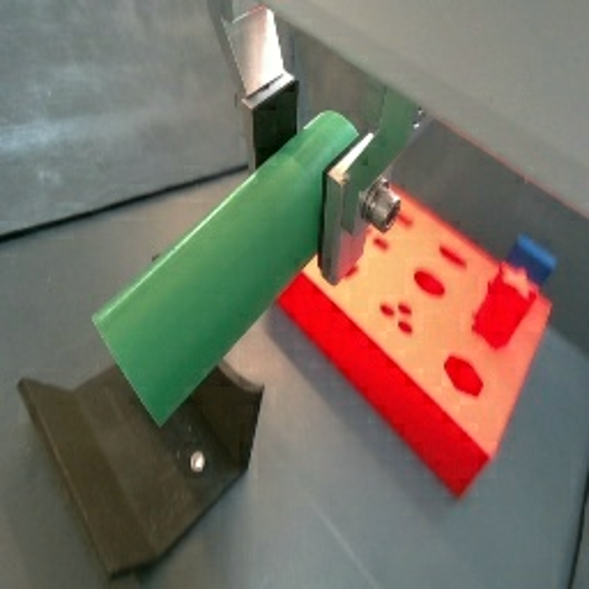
sensor-to-point (401, 254) distance: 15.9in
point (403, 58) depth value: 2.5in
point (380, 201) camera depth: 4.3in
lens-to-point (132, 123) distance: 17.4in
closest between point (410, 435) and point (123, 456): Point (123, 456)
depth to point (472, 353): 12.9in
distance between point (380, 201) and point (401, 254): 12.2in
Euclidean distance point (403, 58) to point (132, 123): 17.8in
